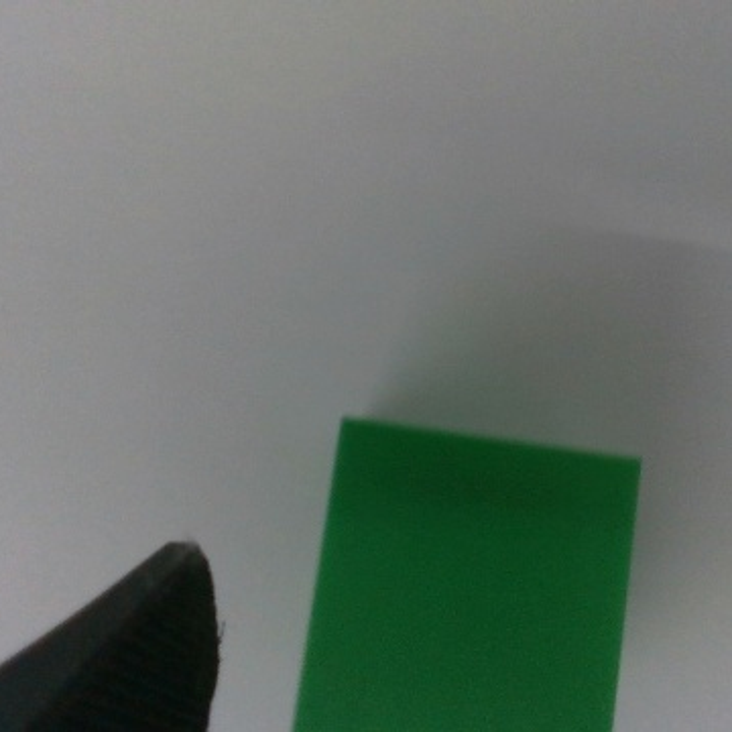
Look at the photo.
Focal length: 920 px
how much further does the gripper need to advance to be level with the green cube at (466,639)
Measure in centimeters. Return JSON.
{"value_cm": 1.7}

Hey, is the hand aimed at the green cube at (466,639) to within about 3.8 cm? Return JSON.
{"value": true}

